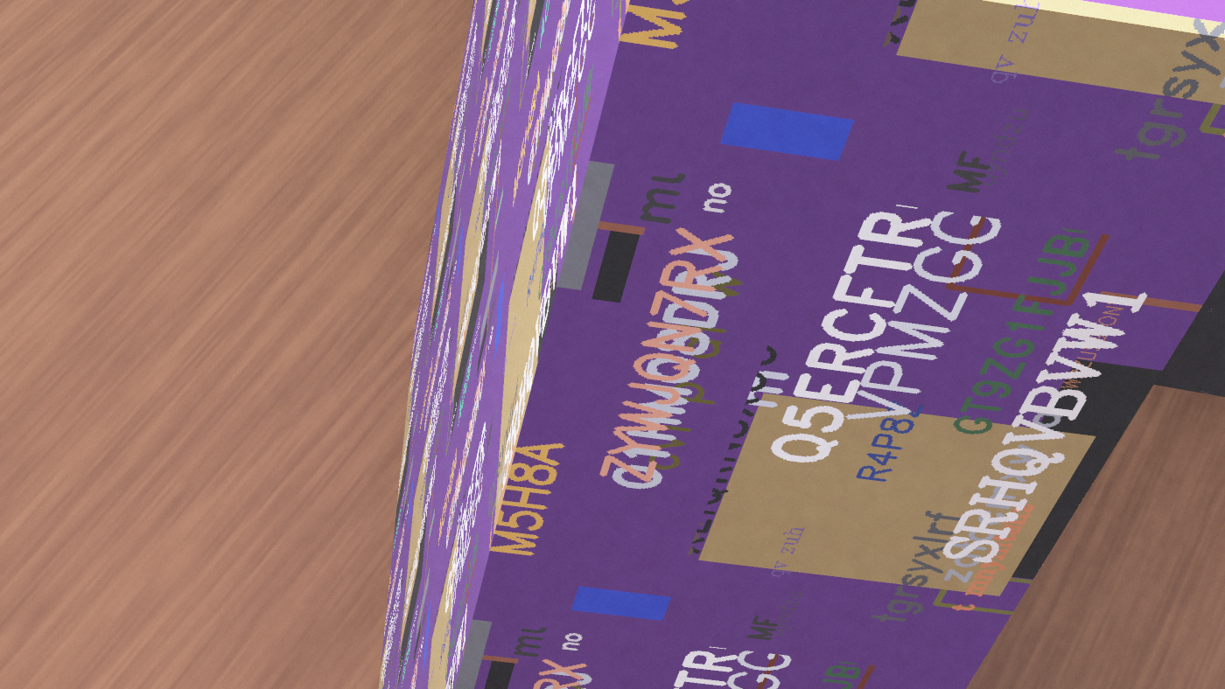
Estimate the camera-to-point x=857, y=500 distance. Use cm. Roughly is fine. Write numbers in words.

twenty-two centimetres

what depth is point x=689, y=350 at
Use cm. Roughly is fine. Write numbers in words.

twenty centimetres

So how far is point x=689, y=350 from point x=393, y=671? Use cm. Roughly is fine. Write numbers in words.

twenty-one centimetres

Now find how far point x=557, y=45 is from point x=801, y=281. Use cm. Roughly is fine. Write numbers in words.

five centimetres

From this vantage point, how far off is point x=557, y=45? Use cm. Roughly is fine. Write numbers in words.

twenty-two centimetres

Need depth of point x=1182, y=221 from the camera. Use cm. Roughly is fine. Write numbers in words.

eighteen centimetres

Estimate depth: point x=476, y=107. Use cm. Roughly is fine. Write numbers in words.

thirty-six centimetres

